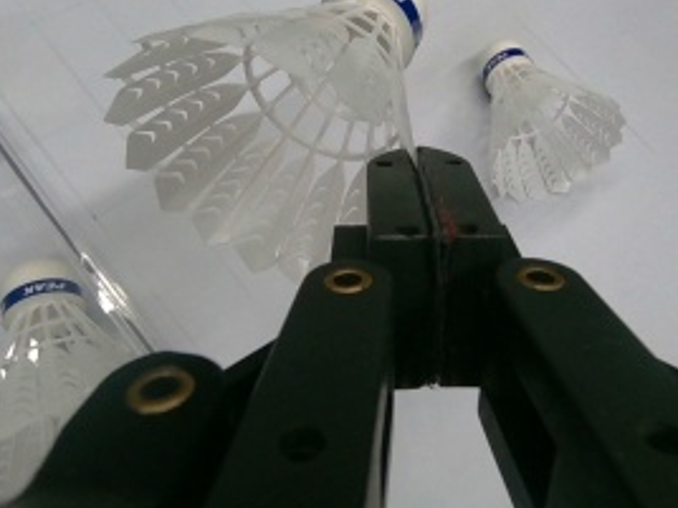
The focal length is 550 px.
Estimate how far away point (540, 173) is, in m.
0.272
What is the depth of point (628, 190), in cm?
28.1
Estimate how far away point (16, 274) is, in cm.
18.7
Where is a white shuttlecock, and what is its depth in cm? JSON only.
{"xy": [557, 122], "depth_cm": 26.9}
